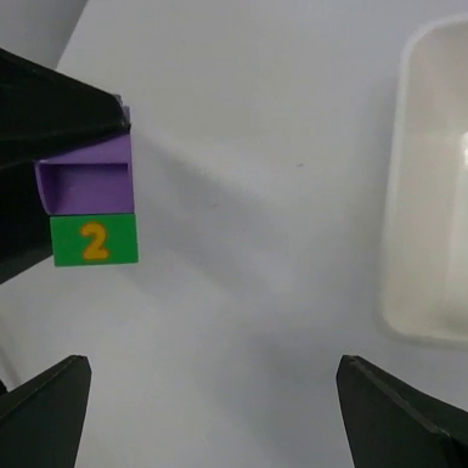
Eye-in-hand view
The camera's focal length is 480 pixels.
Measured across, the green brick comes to 18 millimetres.
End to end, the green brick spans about 31 millimetres.
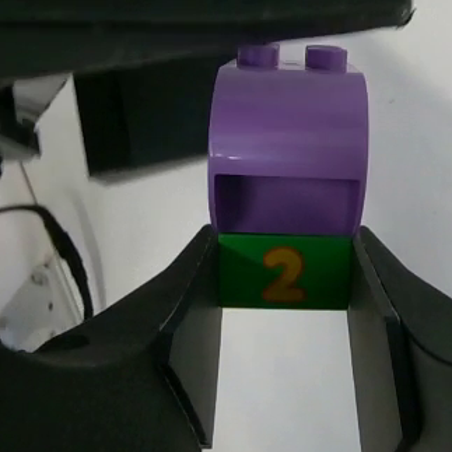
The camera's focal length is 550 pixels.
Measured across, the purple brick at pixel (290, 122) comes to 32 millimetres.
